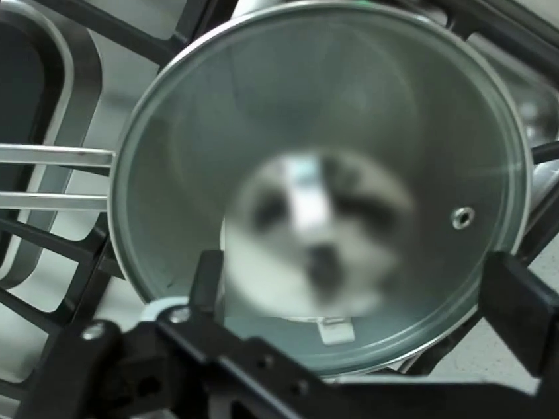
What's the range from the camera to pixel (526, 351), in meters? Approximately 0.136 m.
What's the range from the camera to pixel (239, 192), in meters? Approximately 0.219 m.
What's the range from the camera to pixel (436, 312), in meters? Approximately 0.235 m.
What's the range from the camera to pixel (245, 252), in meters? Approximately 0.222 m.
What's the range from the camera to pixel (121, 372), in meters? Approximately 0.107 m.
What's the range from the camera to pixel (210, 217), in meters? Approximately 0.220 m.
